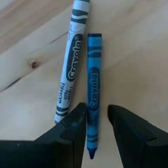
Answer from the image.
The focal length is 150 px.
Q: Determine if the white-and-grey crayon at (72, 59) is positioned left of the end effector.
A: yes
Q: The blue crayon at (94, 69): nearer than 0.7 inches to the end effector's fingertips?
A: no
